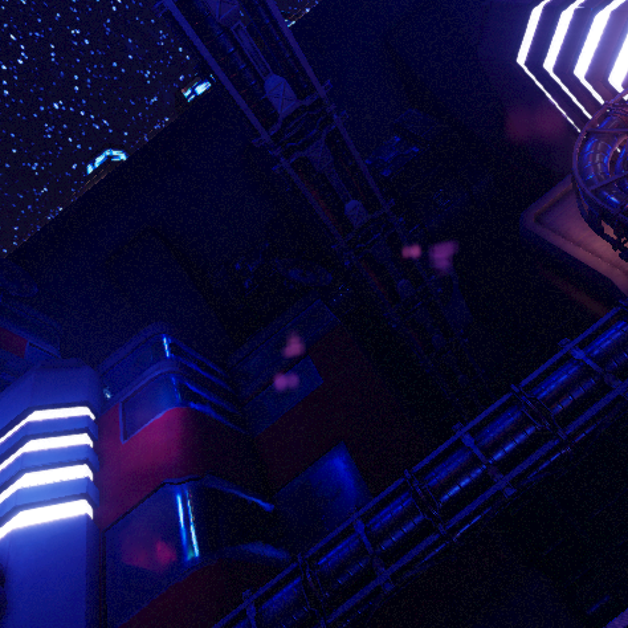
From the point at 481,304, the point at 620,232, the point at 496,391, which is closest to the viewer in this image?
the point at 620,232

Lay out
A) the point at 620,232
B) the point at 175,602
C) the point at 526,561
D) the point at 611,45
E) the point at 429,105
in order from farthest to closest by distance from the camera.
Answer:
1. the point at 429,105
2. the point at 526,561
3. the point at 611,45
4. the point at 175,602
5. the point at 620,232

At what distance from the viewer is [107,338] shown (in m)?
69.7

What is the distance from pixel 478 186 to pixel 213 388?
146ft

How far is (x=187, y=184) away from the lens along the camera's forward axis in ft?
198

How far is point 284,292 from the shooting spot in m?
60.0

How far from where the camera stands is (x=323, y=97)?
42.8 feet

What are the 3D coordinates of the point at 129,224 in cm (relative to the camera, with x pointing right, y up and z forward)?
(-2487, 1235, 6089)

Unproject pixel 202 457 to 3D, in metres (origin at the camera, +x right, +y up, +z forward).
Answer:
(-6.48, -8.51, 26.22)

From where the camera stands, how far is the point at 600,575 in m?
23.0

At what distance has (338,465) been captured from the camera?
2854 centimetres

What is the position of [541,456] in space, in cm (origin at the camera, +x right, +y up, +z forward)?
(748, -465, 1324)

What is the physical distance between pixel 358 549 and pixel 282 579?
3.14m

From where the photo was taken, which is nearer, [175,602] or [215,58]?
[215,58]

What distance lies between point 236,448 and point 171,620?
1135 cm

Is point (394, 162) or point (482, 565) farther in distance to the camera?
point (394, 162)

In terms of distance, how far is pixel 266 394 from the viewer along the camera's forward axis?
3575cm

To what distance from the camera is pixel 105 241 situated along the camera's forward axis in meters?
61.2

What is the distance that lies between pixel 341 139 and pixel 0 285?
43.8 m

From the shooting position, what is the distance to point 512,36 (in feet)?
91.4

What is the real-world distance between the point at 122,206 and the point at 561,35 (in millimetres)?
54150

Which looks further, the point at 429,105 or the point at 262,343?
the point at 429,105

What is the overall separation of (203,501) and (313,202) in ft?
58.3
